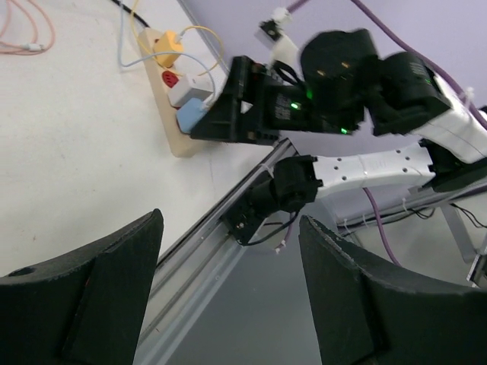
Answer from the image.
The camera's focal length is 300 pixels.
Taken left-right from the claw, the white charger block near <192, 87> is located 7.9 cm left.
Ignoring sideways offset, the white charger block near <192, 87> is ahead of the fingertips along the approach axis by 33.8 cm.
